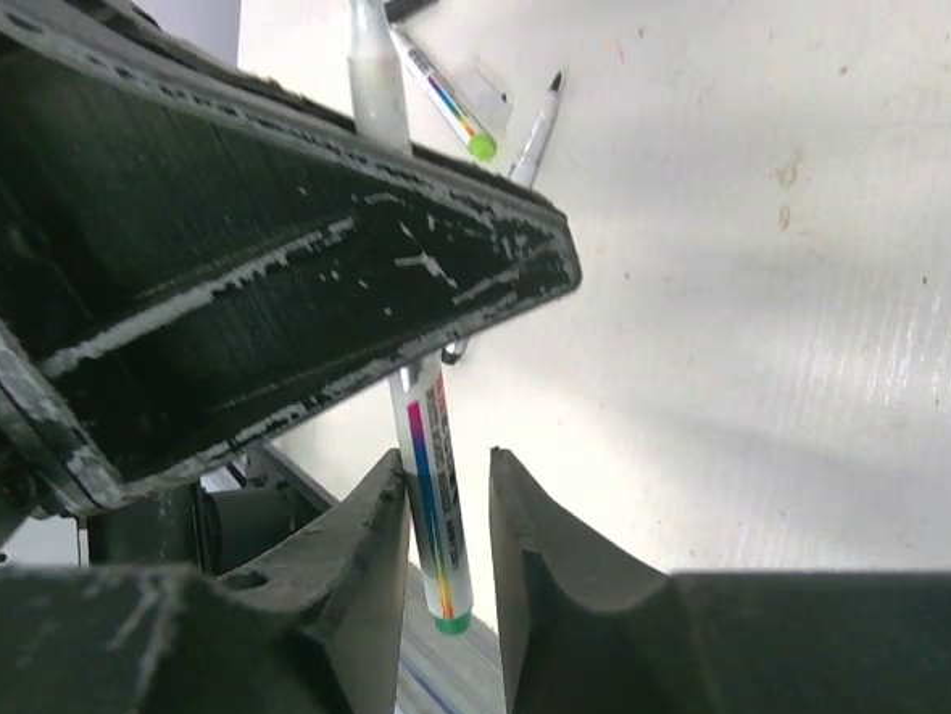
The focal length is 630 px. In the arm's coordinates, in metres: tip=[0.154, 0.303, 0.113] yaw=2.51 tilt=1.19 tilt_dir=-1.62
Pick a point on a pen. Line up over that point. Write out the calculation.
Pen: pixel (416, 395)
Going straight down, the gripper lands at: (694, 446)
Gap right in the image: about 0.020 m, ignoring height (the point only appears left of the landing spot because of the viewpoint)
Gap up in the image: about 0.016 m
Image right, in the arm's axes = (cos(yaw), sin(yaw)) = (cos(2.51), sin(2.51)) = (-0.807, 0.590)
Image up, in the arm's axes = (-sin(yaw), cos(yaw)) = (-0.590, -0.807)
Move = gap right * image right + gap up * image up = 0.020 * (-0.807, 0.590) + 0.016 * (-0.590, -0.807) = (-0.026, -0.001) m
Goal = tip + move = (0.154, 0.303) + (-0.026, -0.001) = (0.128, 0.302) m
Length of the move = sqrt((-0.026)^2 + (-0.001)^2) = 0.026 m
Lined up before moving (within 0.02 m)? 0.026 >= 0.02, so no
